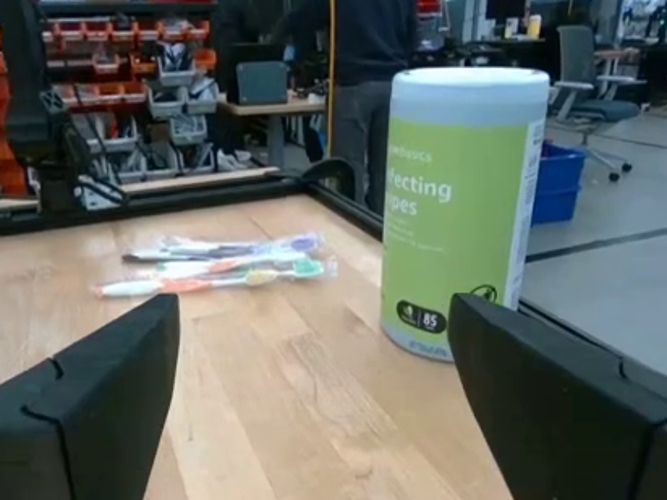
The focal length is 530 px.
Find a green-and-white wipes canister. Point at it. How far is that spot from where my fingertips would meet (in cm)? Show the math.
Where the fingertips would meet: pixel (310, 315), depth: about 10.9 cm
Green-and-white wipes canister: pixel (467, 110), depth: about 33.5 cm
Ahead = object depth - fingertip depth = 33.5 - 10.9 = 22.6 cm
Right of the fingertips: about 12.2 cm
Down from the fingertips: about -9.2 cm
Straight-line distance = sqrt(ahead^2 + right^2 + down^2) = sqrt(22.6^2 + 12.2^2 + (-9.2)^2) = 27.3 cm
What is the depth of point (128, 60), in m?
2.252
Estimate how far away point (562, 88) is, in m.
3.435
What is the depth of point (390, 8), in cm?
202.9
